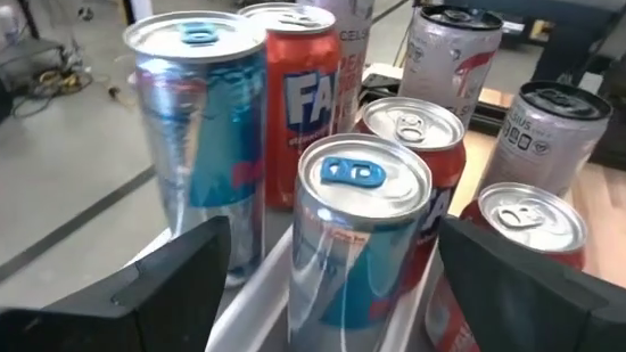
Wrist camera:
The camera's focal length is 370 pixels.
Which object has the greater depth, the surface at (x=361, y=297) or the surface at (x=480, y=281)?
I think the surface at (x=361, y=297).
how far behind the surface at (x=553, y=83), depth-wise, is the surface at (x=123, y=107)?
The surface at (x=123, y=107) sits 1943 mm further back.
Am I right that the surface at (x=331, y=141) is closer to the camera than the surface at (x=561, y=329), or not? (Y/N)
N.
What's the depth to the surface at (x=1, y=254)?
Its depth is about 1332 mm.
